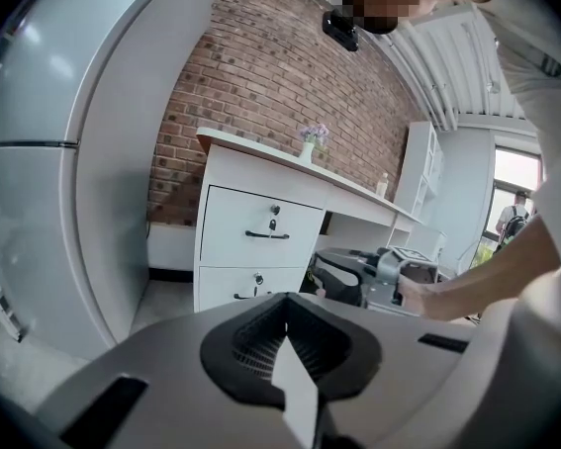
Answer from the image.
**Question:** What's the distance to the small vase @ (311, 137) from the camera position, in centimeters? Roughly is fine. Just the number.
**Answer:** 68

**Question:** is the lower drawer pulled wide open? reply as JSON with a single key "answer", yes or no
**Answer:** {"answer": "no"}

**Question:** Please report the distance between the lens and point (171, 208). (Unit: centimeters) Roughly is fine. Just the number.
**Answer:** 70

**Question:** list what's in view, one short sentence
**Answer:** There's a white desk with drawers, flowers in a vase, a bottle, a brick wall, a tall grey cabinet or fridge, a white shelf unit, a window, a person's arm and a handheld device.

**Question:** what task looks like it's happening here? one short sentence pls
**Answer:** Someone seems to be handling a gripper device near a white desk with drawers, but the exact task isn't clear.

